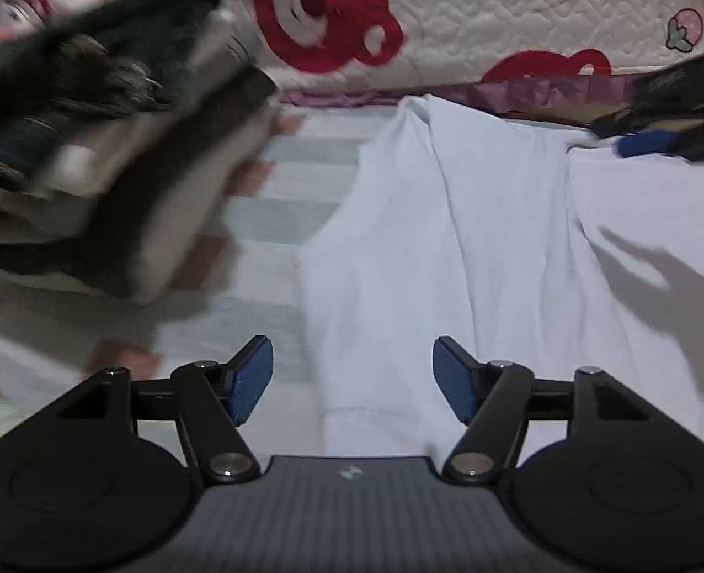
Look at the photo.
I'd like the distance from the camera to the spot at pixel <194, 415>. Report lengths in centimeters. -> 7.9 centimeters
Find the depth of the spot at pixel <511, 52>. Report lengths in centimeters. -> 46.6 centimeters
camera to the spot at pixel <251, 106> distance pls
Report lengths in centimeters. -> 41.5 centimeters
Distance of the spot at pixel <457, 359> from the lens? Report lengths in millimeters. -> 124 millimeters
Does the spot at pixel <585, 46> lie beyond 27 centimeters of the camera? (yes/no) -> yes
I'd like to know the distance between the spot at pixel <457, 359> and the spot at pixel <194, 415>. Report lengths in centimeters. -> 7.9 centimeters
